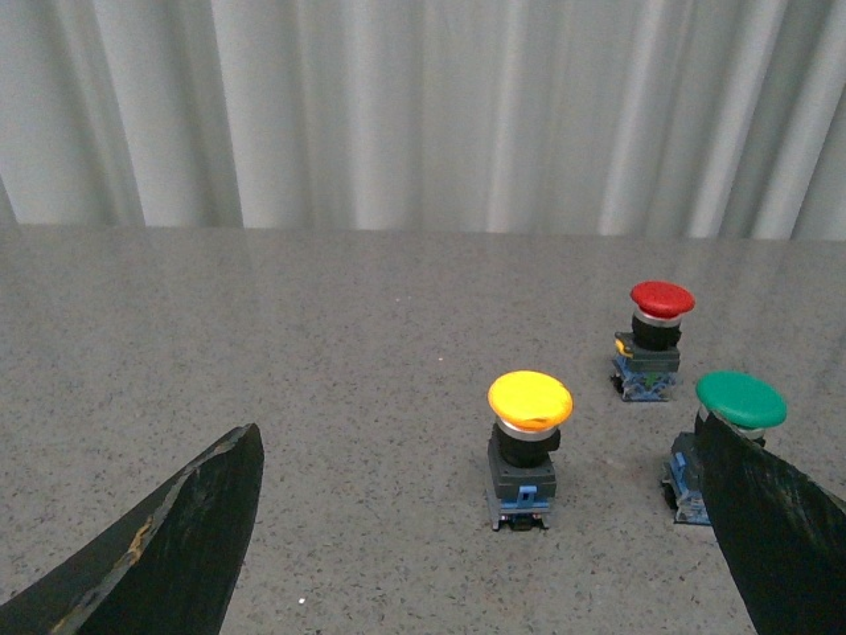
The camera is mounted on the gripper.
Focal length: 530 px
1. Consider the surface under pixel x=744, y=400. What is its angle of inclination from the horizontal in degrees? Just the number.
4
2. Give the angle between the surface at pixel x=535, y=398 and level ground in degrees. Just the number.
8
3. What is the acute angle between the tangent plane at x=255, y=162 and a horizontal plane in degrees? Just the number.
90
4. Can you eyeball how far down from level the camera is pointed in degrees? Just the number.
29
